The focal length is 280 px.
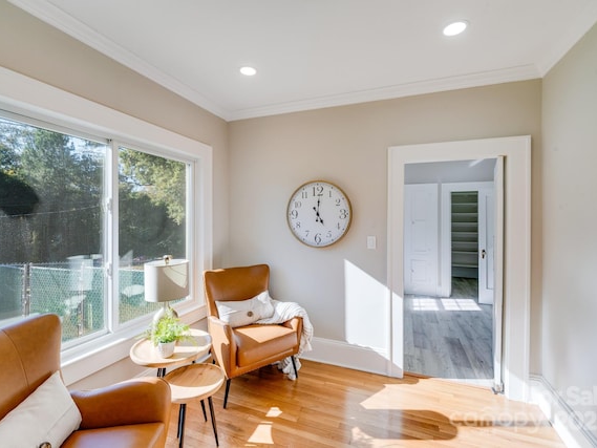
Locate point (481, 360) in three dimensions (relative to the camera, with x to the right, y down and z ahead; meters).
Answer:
(1.86, 1.39, 2.83)

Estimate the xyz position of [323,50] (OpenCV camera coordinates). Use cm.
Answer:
(18, -123, 198)

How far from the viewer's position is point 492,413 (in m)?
2.06

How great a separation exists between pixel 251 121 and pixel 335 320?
7.64 feet

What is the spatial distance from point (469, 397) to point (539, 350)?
2.19 ft

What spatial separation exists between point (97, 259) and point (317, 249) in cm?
186

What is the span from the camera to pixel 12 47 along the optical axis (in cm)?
145

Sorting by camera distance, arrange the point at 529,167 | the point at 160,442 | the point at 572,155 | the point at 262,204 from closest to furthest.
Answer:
the point at 160,442
the point at 572,155
the point at 529,167
the point at 262,204

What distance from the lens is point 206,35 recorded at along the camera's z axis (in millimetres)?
1809

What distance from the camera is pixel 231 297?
2.61 m

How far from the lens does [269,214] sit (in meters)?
3.06

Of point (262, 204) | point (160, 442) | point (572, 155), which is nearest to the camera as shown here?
point (160, 442)

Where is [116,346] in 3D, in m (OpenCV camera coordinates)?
(-1.30, 0.88, 1.99)

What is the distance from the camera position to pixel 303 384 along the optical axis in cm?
243

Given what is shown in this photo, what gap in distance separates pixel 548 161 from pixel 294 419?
2.69 meters

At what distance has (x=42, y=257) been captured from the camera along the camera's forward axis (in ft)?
5.62

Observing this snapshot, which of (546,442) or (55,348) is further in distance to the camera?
(546,442)

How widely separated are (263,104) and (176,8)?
137 cm

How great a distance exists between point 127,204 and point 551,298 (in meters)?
3.32

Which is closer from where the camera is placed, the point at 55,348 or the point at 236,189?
the point at 55,348

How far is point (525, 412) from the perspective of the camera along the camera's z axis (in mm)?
2076

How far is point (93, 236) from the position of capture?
2004mm

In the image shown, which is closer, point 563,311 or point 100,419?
point 100,419
